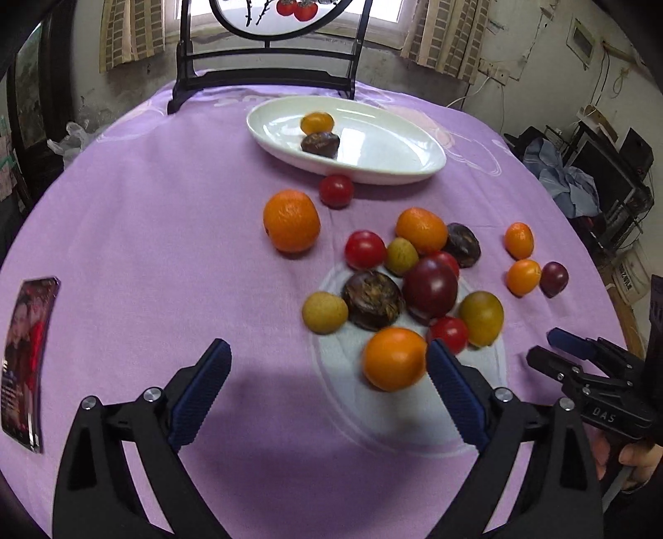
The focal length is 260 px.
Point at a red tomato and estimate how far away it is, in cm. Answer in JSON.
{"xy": [337, 190], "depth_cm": 21.5}
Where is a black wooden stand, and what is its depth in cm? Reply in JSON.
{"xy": [265, 78], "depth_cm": 38.5}
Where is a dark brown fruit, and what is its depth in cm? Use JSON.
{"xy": [320, 144], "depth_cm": 24.4}
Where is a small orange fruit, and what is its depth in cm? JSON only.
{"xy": [317, 122], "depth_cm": 27.3}
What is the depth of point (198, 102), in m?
0.369
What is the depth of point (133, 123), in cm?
29.0
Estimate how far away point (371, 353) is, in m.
0.130
